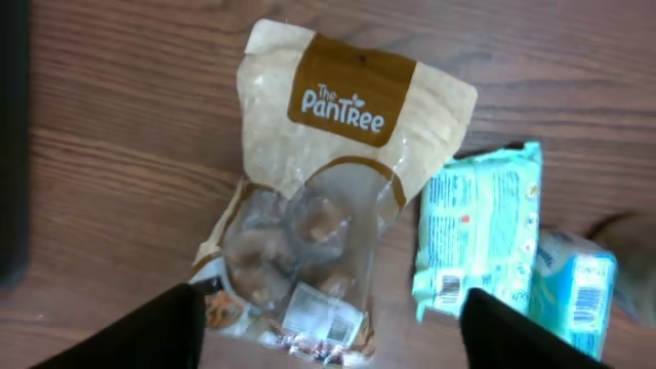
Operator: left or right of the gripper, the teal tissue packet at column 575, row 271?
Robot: Right
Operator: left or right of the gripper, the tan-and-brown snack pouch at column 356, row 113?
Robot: Right
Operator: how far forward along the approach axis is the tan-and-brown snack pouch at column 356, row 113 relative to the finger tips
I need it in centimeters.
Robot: About 12.8 cm
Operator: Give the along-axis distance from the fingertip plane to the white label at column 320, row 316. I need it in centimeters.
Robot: About 9.0 cm
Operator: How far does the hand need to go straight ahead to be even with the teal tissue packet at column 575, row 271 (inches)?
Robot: About 3.1 in
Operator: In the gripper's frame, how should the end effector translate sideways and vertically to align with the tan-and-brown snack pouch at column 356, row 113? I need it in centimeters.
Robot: Right by 1.7 cm; up by 2.3 cm
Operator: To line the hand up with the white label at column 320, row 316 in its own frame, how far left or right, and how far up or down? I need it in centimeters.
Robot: Left by 0.5 cm; down by 10.4 cm
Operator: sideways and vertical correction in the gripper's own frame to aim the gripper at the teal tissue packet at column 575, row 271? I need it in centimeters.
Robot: Right by 14.4 cm; down by 5.6 cm
